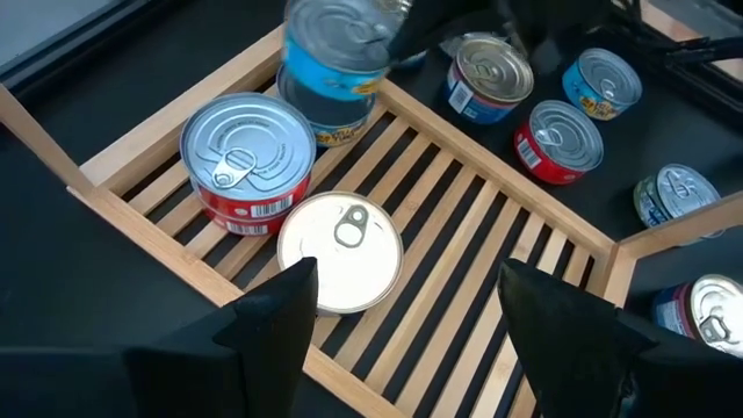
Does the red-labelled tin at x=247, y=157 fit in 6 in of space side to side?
Yes
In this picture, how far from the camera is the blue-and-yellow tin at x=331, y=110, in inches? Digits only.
11.6
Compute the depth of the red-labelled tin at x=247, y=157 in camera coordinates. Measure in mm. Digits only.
248
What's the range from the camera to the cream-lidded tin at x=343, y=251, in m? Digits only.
0.258
